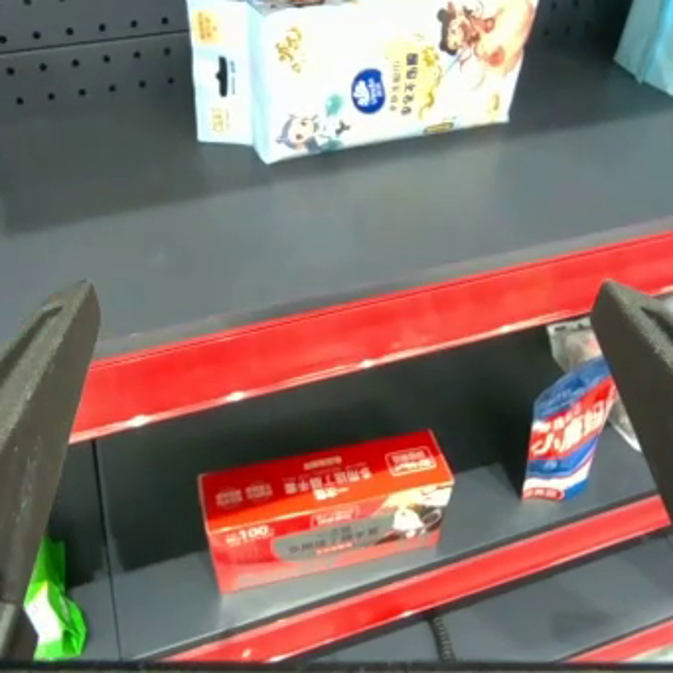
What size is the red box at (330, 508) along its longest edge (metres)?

I make the red box at (330, 508) about 0.238 m.

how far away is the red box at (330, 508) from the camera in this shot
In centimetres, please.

Roughly 60.3 cm.

